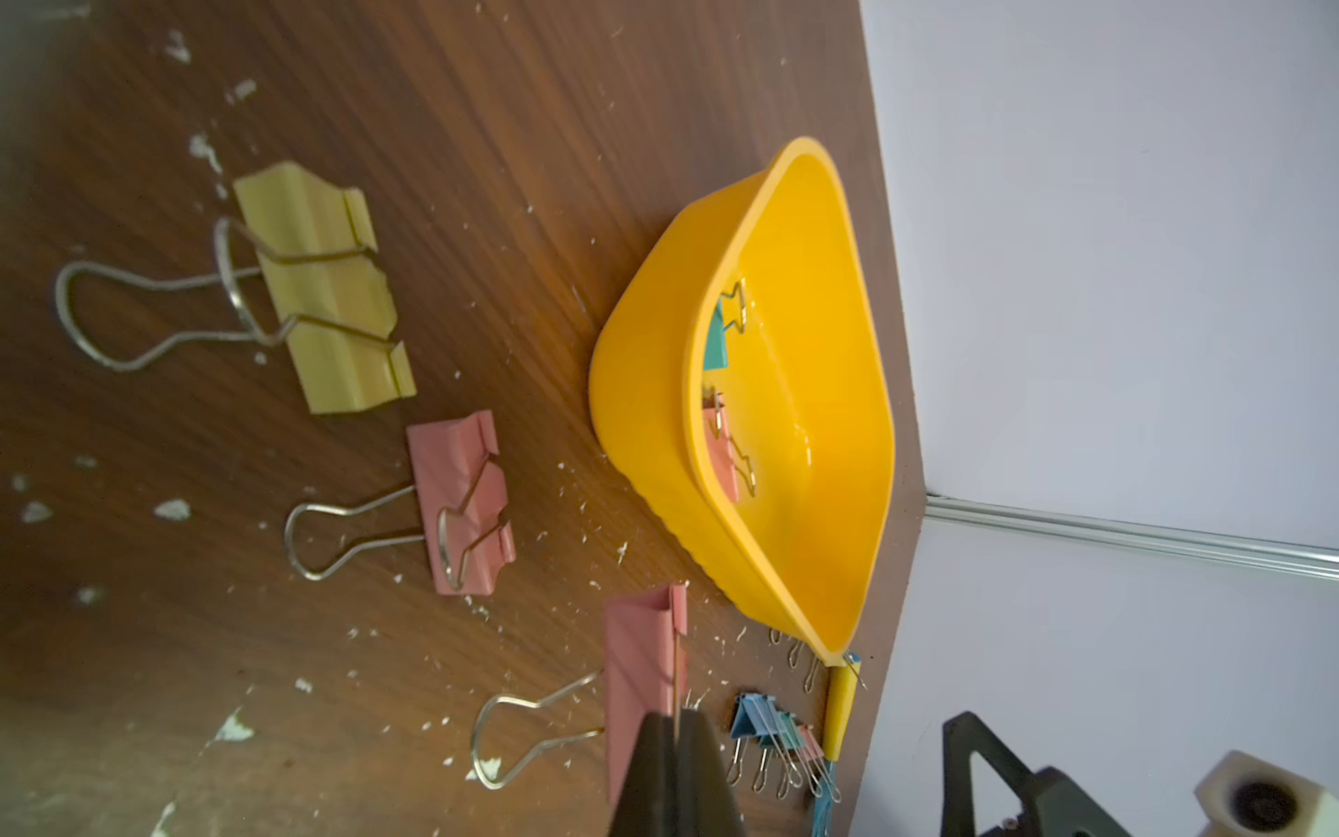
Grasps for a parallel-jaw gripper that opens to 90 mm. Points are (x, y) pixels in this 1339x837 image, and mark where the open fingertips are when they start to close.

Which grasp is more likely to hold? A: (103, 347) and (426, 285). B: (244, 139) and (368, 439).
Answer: B

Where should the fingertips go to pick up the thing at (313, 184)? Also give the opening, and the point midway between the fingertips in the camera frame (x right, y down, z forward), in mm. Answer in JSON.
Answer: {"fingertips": [[271, 92], [356, 478]], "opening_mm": 89, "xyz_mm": [-91, -36, 122]}

